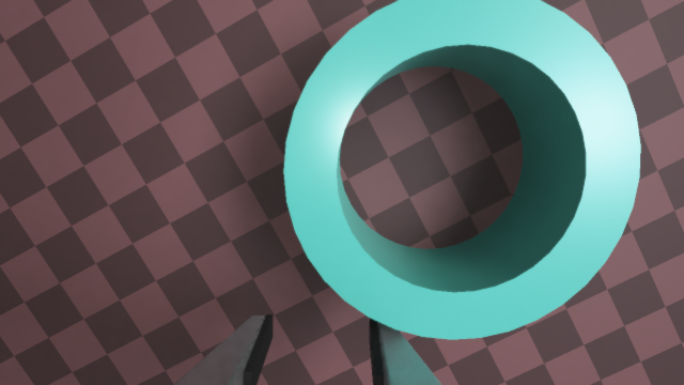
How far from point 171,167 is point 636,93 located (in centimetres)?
19.3

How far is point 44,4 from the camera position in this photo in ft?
0.560

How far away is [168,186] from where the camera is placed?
0.596 ft

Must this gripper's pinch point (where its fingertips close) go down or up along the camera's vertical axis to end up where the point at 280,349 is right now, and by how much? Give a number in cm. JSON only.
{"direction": "down", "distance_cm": 2.2}

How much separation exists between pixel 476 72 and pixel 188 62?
114mm

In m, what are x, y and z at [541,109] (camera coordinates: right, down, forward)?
(0.069, -0.029, 0.148)

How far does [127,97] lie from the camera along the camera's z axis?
0.577ft

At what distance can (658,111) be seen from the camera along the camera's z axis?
17.4 cm

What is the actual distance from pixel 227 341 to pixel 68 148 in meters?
0.113

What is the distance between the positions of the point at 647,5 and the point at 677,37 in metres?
0.018

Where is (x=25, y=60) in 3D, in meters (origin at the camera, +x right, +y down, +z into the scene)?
(-0.129, -0.054, 0.174)

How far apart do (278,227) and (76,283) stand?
0.094m

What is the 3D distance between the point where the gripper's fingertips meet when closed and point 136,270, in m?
0.090

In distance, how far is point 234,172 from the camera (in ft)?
0.591

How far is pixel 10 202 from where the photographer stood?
0.602ft

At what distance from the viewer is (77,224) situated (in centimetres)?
18.5

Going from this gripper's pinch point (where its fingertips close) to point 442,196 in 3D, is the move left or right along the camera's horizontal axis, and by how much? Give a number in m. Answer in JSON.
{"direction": "right", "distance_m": 0.050}

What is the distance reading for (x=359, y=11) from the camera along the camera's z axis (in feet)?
0.556

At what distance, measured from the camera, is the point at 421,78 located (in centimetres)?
17.3

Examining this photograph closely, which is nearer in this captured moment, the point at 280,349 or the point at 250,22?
the point at 250,22

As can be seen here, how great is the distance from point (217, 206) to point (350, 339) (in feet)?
0.271

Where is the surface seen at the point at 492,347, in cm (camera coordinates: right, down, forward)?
(6.7, 6.9, 19.1)

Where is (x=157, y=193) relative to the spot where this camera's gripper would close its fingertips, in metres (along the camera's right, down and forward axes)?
(-0.071, -0.048, 0.028)
